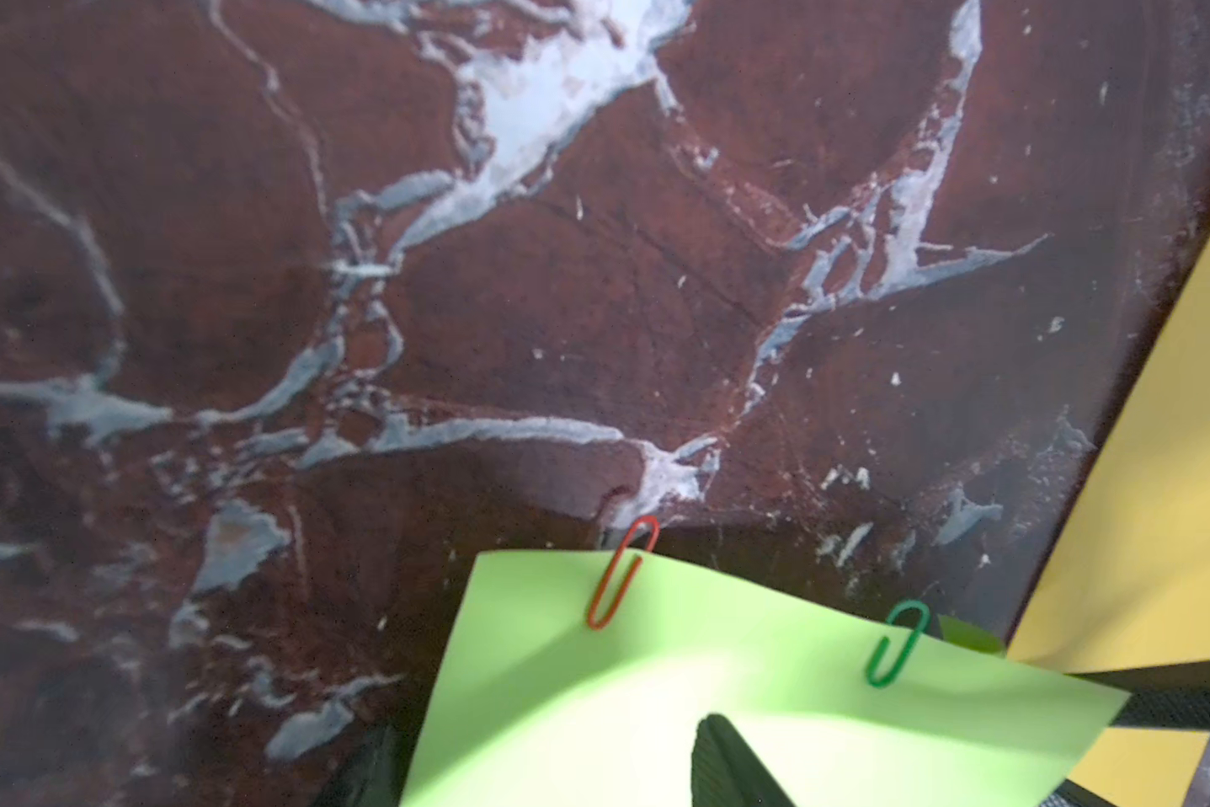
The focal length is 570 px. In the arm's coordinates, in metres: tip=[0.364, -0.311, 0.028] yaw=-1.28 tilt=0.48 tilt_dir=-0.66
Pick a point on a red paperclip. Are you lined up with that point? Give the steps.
Red paperclip: pixel (642, 521)
Where the gripper would land: (531, 708)
Error right in the picture ~ 0.024 m
Error up in the picture ~ 0.028 m
Picture right, in the arm's axes = (cos(yaw), sin(yaw)) = (cos(-1.28), sin(-1.28)) = (0.287, -0.958)
Picture up, in the arm's axes = (-sin(yaw), cos(yaw)) = (0.958, 0.287)
Move = error right * picture right + error up * picture up = 0.024 * (0.287, -0.958) + 0.028 * (0.958, 0.287) = (0.034, -0.015) m
Goal = tip + move = (0.364, -0.311) + (0.034, -0.015) = (0.398, -0.326) m
Length of the move = sqrt(0.034**2 + (-0.015)**2) = 0.037 m
Lined up (within 0.02 m)? 0.037 >= 0.02, so no
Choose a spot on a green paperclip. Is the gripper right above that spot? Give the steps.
Green paperclip: pixel (877, 679)
Where the gripper would land: (531, 708)
Error right in the picture ~ 0.080 m
Error up in the picture ~ -0.011 m (measured in the arm's xy plane; from this camera angle, the point appears above the landing spot)
Picture right, in the arm's axes = (cos(yaw), sin(yaw)) = (cos(-1.28), sin(-1.28)) = (0.287, -0.958)
Picture up, in the arm's axes = (-sin(yaw), cos(yaw)) = (0.958, 0.287)
Move = error right * picture right + error up * picture up = 0.080 * (0.287, -0.958) + (-0.011) * (0.958, 0.287) = (0.012, -0.080) m
Goal = tip + move = (0.364, -0.311) + (0.012, -0.080) = (0.376, -0.391) m
Length of the move = sqrt(0.012**2 + (-0.080)**2) = 0.081 m
Lined up (within 0.02 m)? 0.081 >= 0.02, so no
